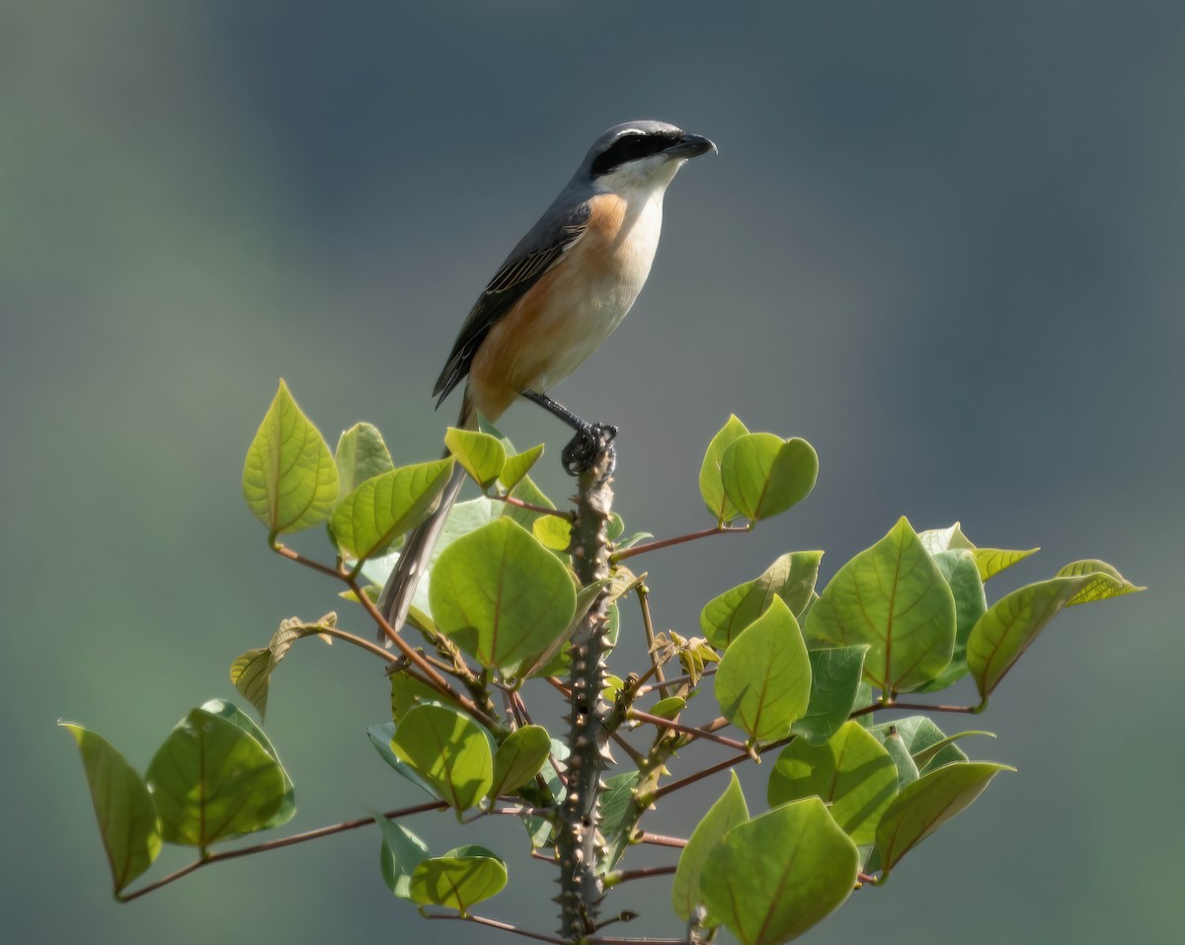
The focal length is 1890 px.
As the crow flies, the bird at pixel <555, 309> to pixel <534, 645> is 36.0cm.
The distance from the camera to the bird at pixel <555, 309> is 73.0cm.
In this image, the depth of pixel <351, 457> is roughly 41.1cm.
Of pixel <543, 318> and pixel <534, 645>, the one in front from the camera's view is pixel <534, 645>.
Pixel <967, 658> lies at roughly 40.2cm from the camera.
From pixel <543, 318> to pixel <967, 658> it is 35.5cm.
